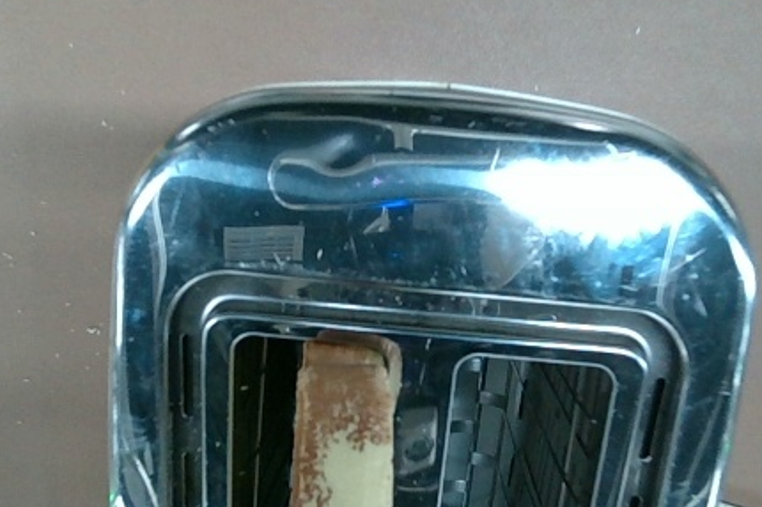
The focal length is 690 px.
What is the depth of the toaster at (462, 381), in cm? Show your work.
Physical span ≈ 14.5 cm
Edges: (112, 346), (734, 409)
Span in the image = √((734 - 112)² + (409 - 346)²) = 625 px
Distance from the camera = focal length · physical span / span in the image = 690 · 14.5 / 625 = 16.0 cm
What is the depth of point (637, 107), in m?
0.308
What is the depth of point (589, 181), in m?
0.143
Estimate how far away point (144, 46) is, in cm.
31.3
